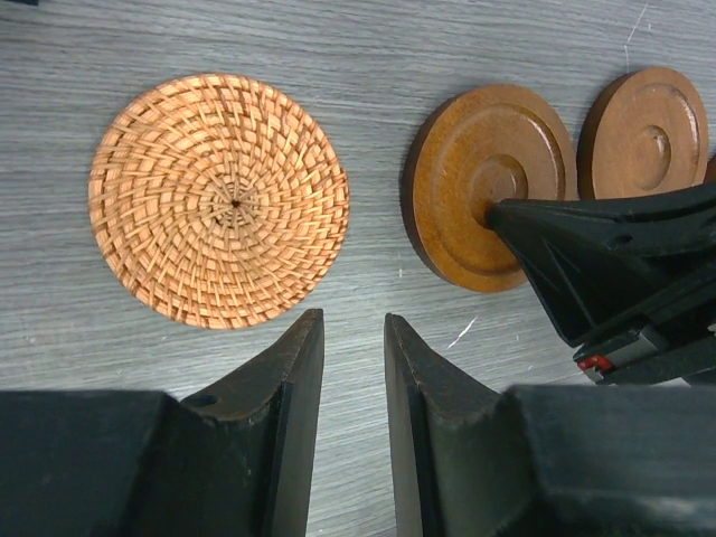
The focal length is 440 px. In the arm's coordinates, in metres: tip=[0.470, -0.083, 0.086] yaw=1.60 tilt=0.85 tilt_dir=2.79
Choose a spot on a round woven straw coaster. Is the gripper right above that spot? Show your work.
Round woven straw coaster: pixel (219, 184)
Where the gripper would land: (302, 292)
Error right in the picture ≈ -0.037 m
Error up in the picture ≈ 0.048 m
Picture right, in the arm's axes = (cos(yaw), sin(yaw)) = (cos(1.60), sin(1.60)) = (-0.029, 1.000)
Picture up, in the arm's axes = (-sin(yaw), cos(yaw)) = (-1.000, -0.029)
Move = error right × picture right + error up × picture up = -0.037 × (-0.029, 1.000) + 0.048 × (-1.000, -0.029) = (-0.047, -0.038) m
New position = tip + move = (0.470, -0.083) + (-0.047, -0.038) = (0.423, -0.121) m
Distance to move = √((-0.047)² + (-0.038)²) = 0.060 m
Lined up (within 0.02 m)? 0.060 ≥ 0.02, so no
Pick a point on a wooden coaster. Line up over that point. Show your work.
Wooden coaster: pixel (496, 144)
Where the gripper would land: (302, 292)
Error right in the picture ≈ 0.102 m
Error up in the picture ≈ 0.074 m
Picture right, in the arm's axes = (cos(yaw), sin(yaw)) = (cos(1.60), sin(1.60)) = (-0.029, 1.000)
Picture up, in the arm's axes = (-sin(yaw), cos(yaw)) = (-1.000, -0.029)
Move = error right × picture right + error up × picture up = 0.102 × (-0.029, 1.000) + 0.074 × (-1.000, -0.029) = (-0.077, 0.100) m
New position = tip + move = (0.470, -0.083) + (-0.077, 0.100) = (0.393, 0.017) m
Distance to move = √((-0.077)² + 0.100²) = 0.126 m
Lined up before moving (within 0.02 m)? 0.126 ≥ 0.02, so no
